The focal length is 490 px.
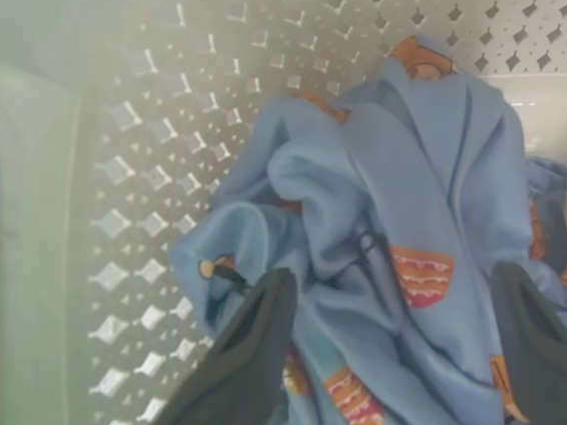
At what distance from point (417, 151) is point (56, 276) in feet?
0.311

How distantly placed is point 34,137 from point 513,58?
158mm

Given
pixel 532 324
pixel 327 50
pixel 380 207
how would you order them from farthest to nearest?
pixel 327 50 → pixel 380 207 → pixel 532 324

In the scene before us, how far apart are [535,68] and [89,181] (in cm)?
16.1

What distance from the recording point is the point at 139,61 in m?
0.143

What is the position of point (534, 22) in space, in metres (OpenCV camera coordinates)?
(0.085, -0.066, 0.153)

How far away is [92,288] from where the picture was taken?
149 millimetres

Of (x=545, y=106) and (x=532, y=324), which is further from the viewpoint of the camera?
(x=545, y=106)

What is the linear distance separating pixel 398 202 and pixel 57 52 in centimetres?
8.5

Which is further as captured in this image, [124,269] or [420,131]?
[124,269]

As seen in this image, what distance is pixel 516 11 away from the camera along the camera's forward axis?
149 millimetres

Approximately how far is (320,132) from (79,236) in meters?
0.072

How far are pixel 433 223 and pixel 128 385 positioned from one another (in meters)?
0.108

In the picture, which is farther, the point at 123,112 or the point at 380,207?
the point at 123,112

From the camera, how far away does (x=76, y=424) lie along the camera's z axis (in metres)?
0.145

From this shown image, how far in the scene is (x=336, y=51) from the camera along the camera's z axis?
17.5cm

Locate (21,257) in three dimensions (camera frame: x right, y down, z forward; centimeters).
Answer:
(-5.8, 1.0, 12.9)

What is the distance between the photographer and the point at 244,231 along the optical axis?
0.122 meters

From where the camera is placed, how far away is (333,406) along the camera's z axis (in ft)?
0.379

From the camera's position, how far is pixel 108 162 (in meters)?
0.148

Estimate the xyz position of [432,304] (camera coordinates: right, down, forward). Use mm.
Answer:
(32, 20, 104)

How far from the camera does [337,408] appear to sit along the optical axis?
0.378ft

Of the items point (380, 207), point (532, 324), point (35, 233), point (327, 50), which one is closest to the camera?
point (532, 324)
